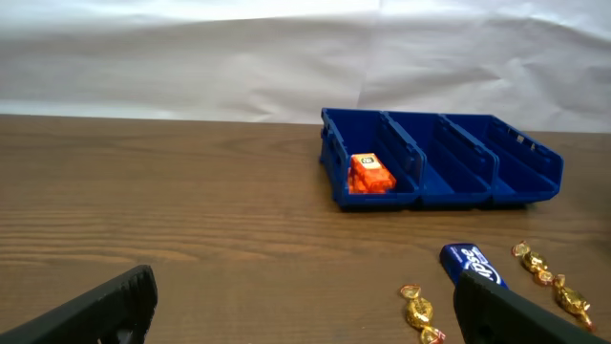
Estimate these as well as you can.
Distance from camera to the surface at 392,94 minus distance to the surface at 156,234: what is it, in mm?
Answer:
264mm.
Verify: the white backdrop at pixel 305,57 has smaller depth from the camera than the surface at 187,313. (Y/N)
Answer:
N.
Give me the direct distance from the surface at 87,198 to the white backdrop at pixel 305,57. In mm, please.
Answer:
398mm.
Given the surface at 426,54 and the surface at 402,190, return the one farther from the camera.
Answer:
The surface at 426,54.
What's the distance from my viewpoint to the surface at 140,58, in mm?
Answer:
524mm.
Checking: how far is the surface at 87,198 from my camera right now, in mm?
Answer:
380mm.
